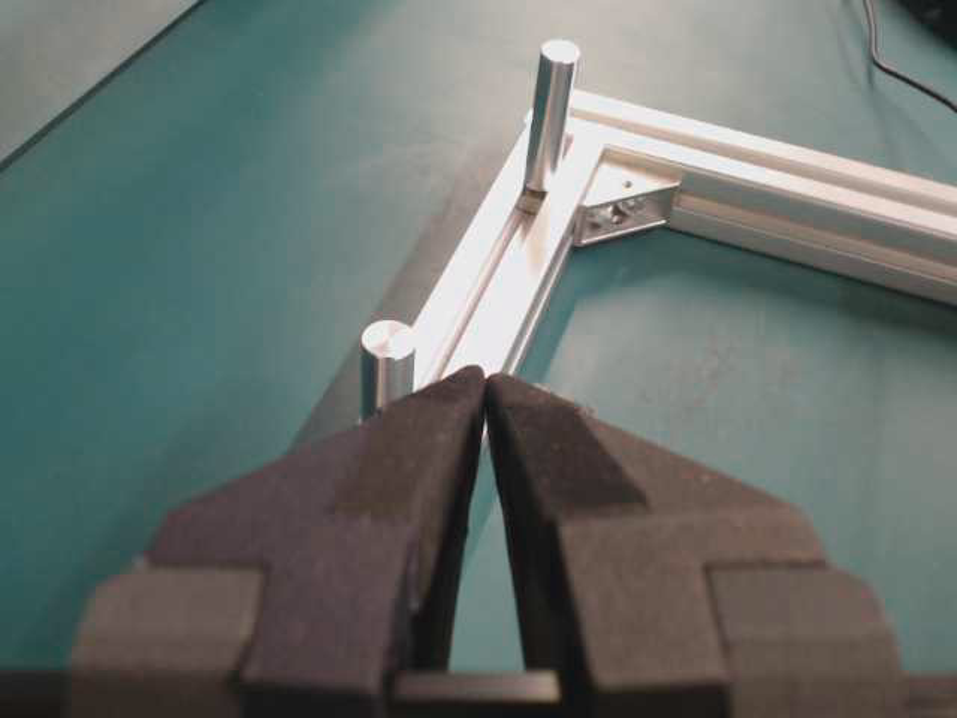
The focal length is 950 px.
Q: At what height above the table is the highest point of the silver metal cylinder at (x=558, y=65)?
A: 79 millimeters
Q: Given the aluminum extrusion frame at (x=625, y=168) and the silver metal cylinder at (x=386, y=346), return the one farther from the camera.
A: the aluminum extrusion frame
